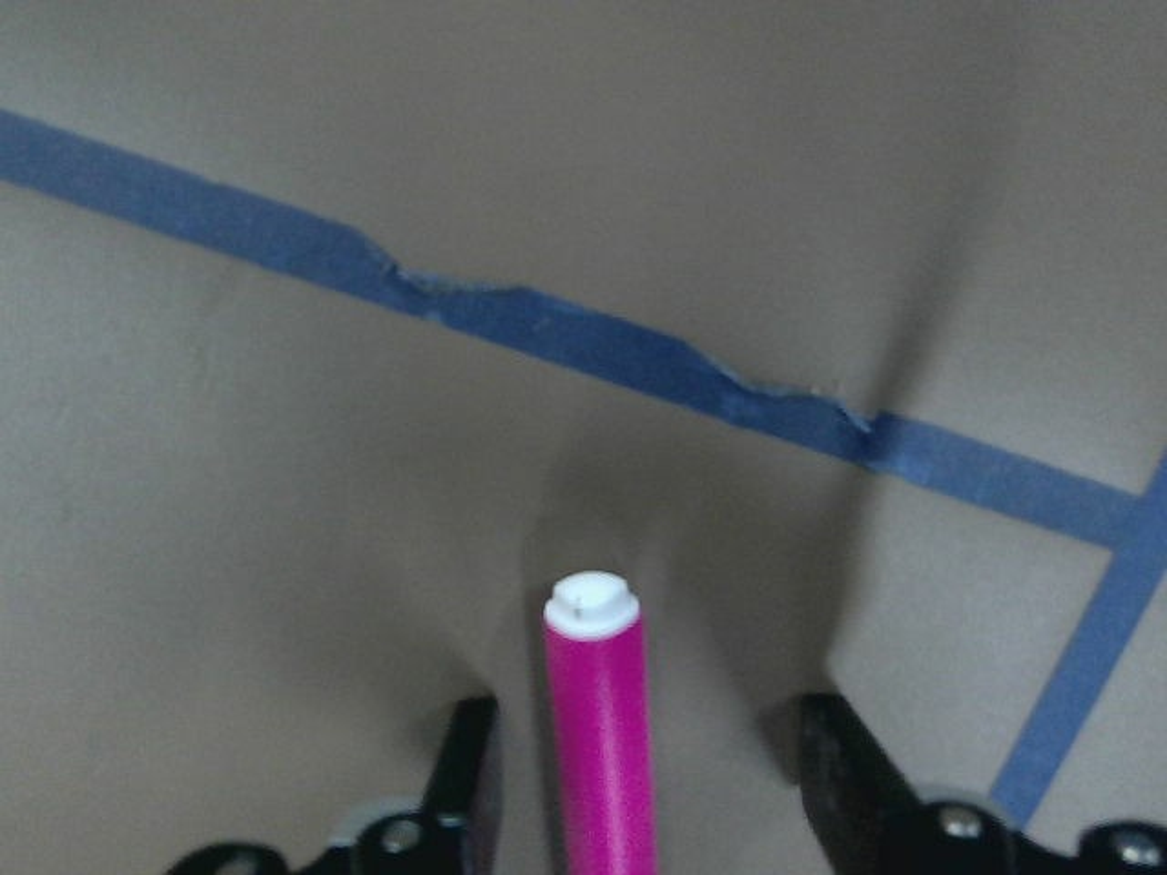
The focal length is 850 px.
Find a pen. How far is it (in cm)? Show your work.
Pixel: (602, 746)
Edges: (553, 726), (647, 721)
Span in pixels = sqrt((647 - 553)**2 + (726 - 721)**2) = 94 px
Real span ~ 1.5 cm
Depth = focal length * real span / span in pixels = 850 * 1.5 / 94 = 13.6 cm
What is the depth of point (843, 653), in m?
0.146
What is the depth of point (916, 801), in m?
0.116
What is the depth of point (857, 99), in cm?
12.4
